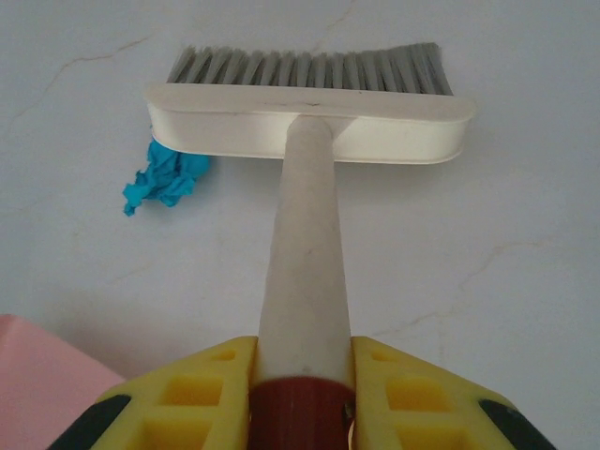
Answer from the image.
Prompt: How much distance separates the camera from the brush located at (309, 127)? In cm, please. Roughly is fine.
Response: 15 cm.

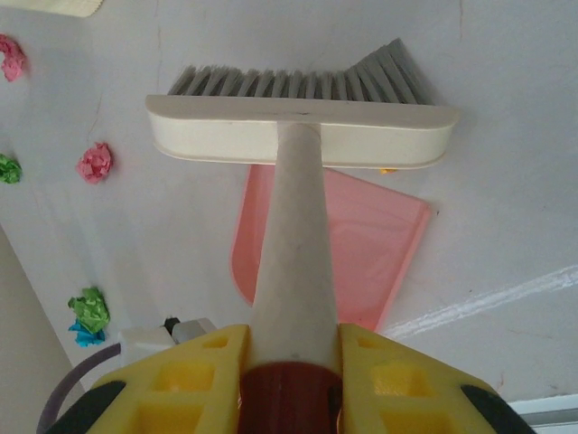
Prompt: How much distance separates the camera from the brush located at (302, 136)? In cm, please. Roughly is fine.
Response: 15 cm.

